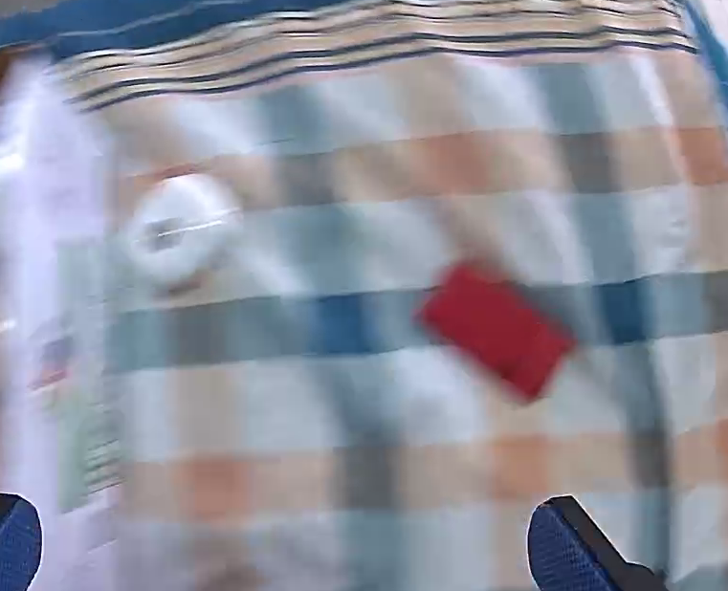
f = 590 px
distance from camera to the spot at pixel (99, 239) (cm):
25
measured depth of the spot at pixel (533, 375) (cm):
25
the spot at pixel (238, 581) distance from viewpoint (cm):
24
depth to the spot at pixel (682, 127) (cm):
25
